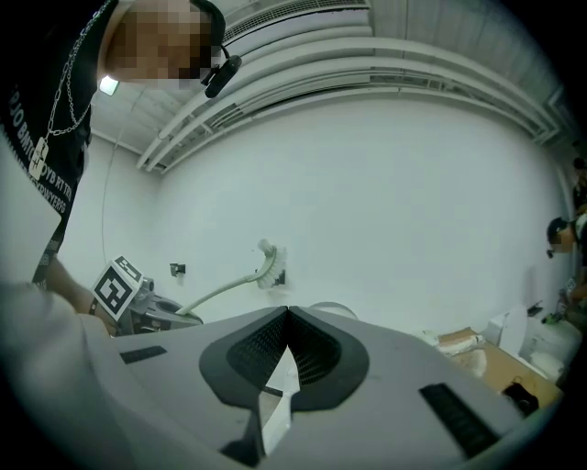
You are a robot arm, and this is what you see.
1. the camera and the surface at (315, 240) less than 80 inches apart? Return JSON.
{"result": true}
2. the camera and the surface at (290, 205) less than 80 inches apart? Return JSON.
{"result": true}
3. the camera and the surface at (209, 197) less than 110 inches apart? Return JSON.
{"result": true}
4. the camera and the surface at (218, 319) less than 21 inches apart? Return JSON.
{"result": false}
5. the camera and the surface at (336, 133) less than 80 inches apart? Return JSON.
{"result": true}
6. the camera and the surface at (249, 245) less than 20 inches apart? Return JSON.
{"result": false}
